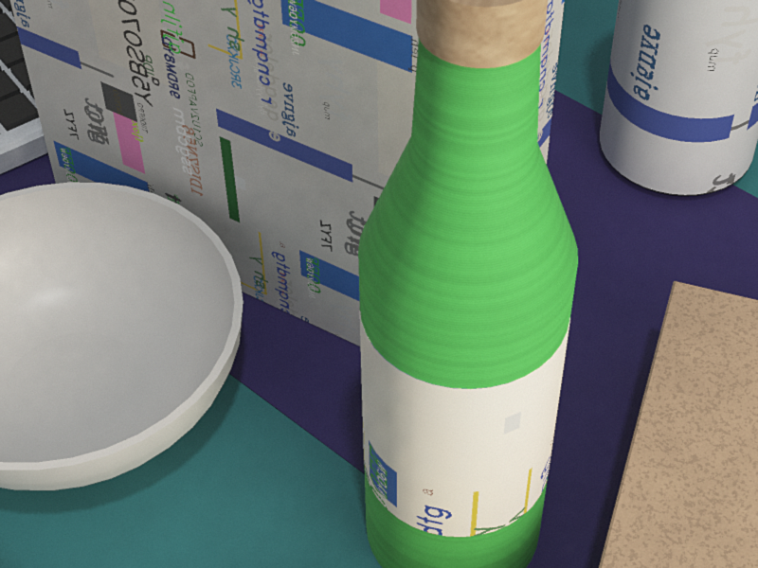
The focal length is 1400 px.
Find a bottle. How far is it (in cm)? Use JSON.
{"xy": [465, 301], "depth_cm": 35.9}
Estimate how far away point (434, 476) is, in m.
0.414
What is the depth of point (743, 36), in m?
0.527
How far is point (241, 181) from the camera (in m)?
0.509
